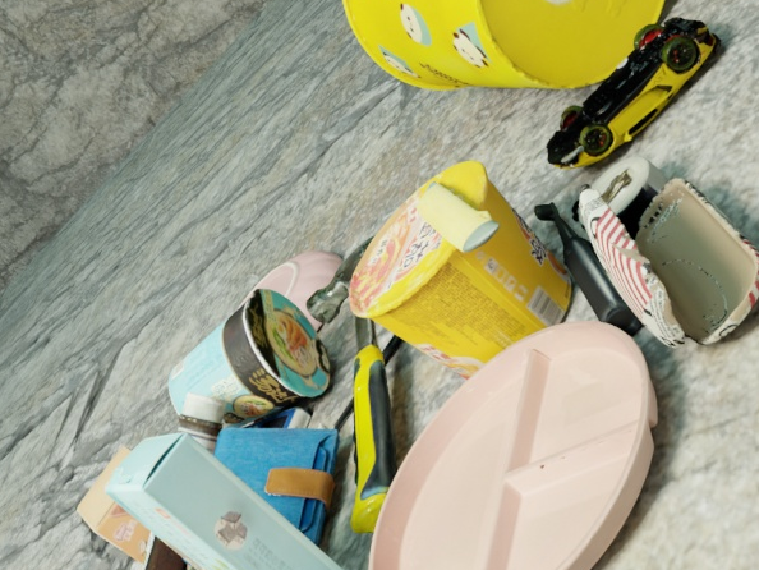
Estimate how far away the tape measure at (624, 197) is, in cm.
81.7
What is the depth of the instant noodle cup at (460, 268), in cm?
84.2
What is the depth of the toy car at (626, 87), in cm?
90.7
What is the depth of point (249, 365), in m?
1.01
